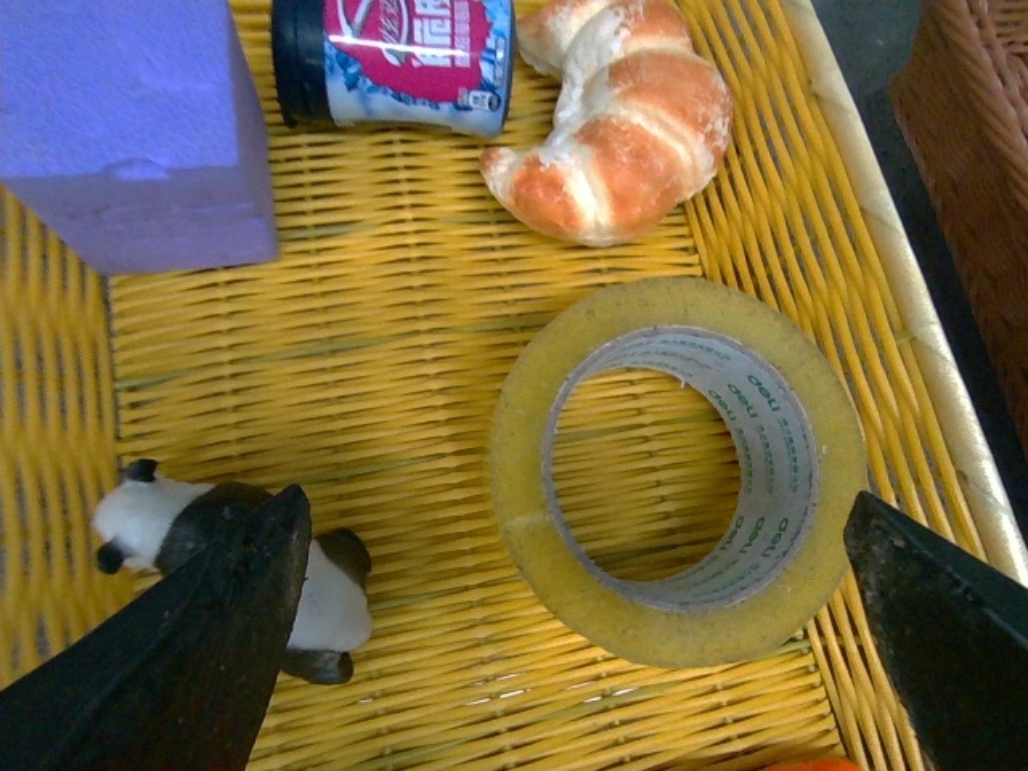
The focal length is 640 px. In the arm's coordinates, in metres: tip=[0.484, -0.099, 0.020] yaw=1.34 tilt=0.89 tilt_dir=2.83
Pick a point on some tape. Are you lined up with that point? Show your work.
Tape: pixel (733, 606)
Going straight down, the gripper lands at: (517, 562)
Offset right in the image ≈ 0.060 m
Offset up in the image ≈ -0.010 m
Image right, in the arm's axes = (cos(yaw), sin(yaw)) = (cos(1.34), sin(1.34)) = (0.229, 0.973)
Image up, in the arm's axes = (-sin(yaw), cos(yaw)) = (-0.973, 0.229)
Move = offset right × image right + offset up × image up = 0.060 × (0.229, 0.973) + (-0.010) × (-0.973, 0.229) = (0.023, 0.056) m
Target = tip + move = (0.484, -0.099) + (0.023, 0.056) = (0.507, -0.043) m
Length of the move = √(0.023² + 0.056²) = 0.061 m
Lined up (within 0.02 m)? 0.061 ≥ 0.02, so no
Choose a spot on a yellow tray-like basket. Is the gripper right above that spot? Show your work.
Yellow tray-like basket: pixel (341, 368)
Going straight down, the gripper lands at: (517, 562)
Offset right in the image ≈ -0.057 m
Offset up in the image ≈ 0.069 m
Image right, in the arm's axes = (cos(yaw), sin(yaw)) = (cos(1.34), sin(1.34)) = (0.229, 0.973)
Image up, in the arm's axes = (-sin(yaw), cos(yaw)) = (-0.973, 0.229)
Move = offset right × image right + offset up × image up = -0.057 × (0.229, 0.973) + 0.069 × (-0.973, 0.229) = (-0.080, -0.040) m
Target = tip + move = (0.484, -0.099) + (-0.080, -0.040) = (0.404, -0.139) m
Length of the move = √((-0.080)² + (-0.040)²) = 0.089 m
Lined up (within 0.02 m)? 0.089 ≥ 0.02, so no
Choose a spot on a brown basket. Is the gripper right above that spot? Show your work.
Brown basket: pixel (961, 87)
Going straight down, the gripper lands at: (517, 562)
Offset right in the image ≈ 0.162 m
Offset up in the image ≈ 0.174 m
Image right, in the arm's axes = (cos(yaw), sin(yaw)) = (cos(1.34), sin(1.34)) = (0.229, 0.973)
Image up, in the arm's axes = (-sin(yaw), cos(yaw)) = (-0.973, 0.229)
Move = offset right × image right + offset up × image up = 0.162 × (0.229, 0.973) + 0.174 × (-0.973, 0.229) = (-0.132, 0.197) m
Target = tip + move = (0.484, -0.099) + (-0.132, 0.197) = (0.352, 0.098) m
Length of the move = √((-0.132)² + 0.197²) = 0.237 m
Lined up (within 0.02 m)? 0.237 ≥ 0.02, so no
